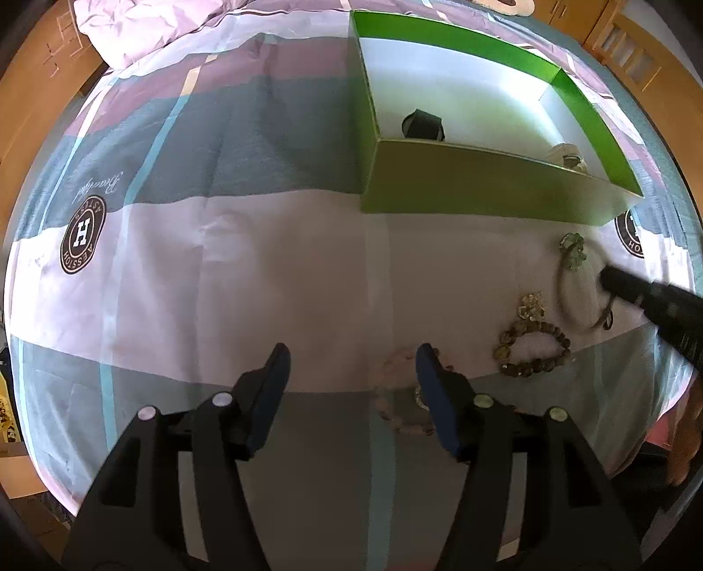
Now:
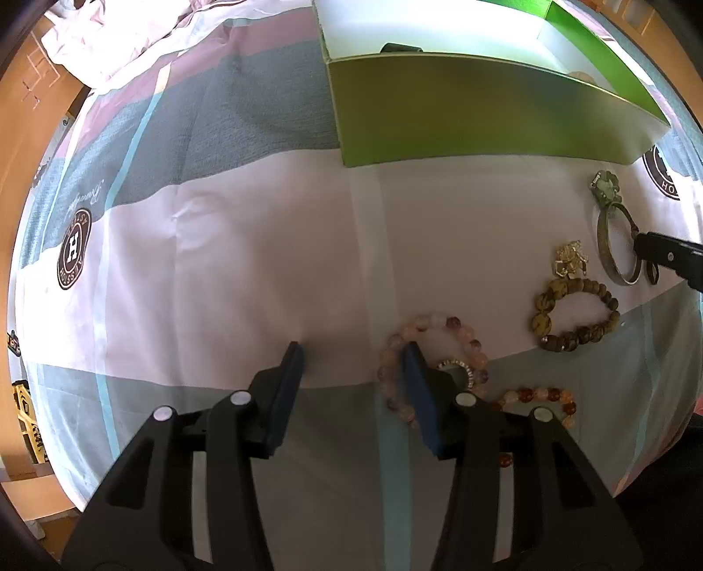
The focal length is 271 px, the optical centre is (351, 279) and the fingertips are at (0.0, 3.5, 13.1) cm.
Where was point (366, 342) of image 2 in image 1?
[363, 362]
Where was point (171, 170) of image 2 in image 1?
[199, 182]
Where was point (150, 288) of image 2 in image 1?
[172, 291]
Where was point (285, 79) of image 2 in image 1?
[312, 116]
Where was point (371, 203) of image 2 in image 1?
[379, 246]
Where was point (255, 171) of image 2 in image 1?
[283, 202]
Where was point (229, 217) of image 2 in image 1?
[256, 239]
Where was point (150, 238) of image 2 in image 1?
[175, 243]
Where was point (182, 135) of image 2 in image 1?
[211, 149]
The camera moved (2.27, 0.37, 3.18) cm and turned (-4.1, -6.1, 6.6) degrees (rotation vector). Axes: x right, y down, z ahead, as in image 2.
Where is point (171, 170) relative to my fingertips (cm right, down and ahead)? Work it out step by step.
In image 1: (199, 182)
Lens distortion: too large to triangulate
Estimated depth ~ 15.5 cm
Right of the camera ~ -13.3 cm
Down from the camera ~ -8.1 cm
Offset = (right, down, depth) - fingertips = (-13.3, -8.1, 15.5) - (0.0, 3.5, 13.1) = (-13.3, -11.6, 2.4) cm
Between the fingers? no
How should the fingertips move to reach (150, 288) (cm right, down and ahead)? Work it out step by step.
In image 1: (172, 291)
Lens distortion: too large to triangulate
Estimated depth ~ 13.7 cm
Right of the camera ~ -12.8 cm
Down from the camera ~ 0.6 cm
Offset = (right, down, depth) - fingertips = (-12.8, 0.6, 13.7) - (0.0, 3.5, 13.1) = (-12.8, -2.9, 0.6) cm
Between the fingers? no
